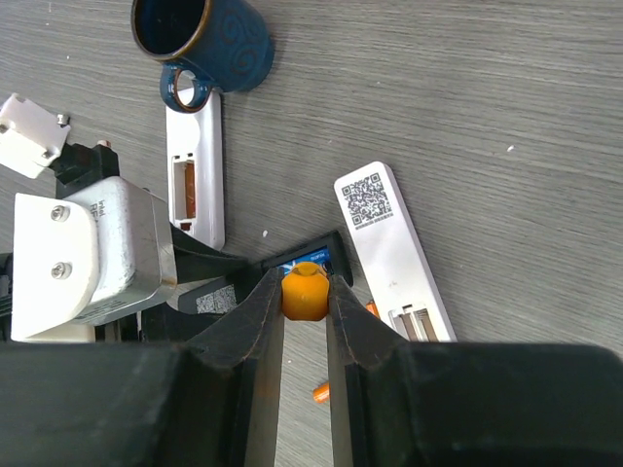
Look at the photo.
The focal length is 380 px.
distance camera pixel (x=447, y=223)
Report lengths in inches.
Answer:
9.1 inches
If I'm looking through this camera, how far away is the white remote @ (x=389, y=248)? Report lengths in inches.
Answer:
8.9 inches
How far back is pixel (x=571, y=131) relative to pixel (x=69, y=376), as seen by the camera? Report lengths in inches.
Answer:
6.8 inches
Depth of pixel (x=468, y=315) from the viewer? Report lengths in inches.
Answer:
8.9 inches
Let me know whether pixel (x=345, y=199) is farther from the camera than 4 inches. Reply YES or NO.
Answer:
YES
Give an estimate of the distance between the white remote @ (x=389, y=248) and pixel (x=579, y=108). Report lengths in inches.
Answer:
4.9 inches
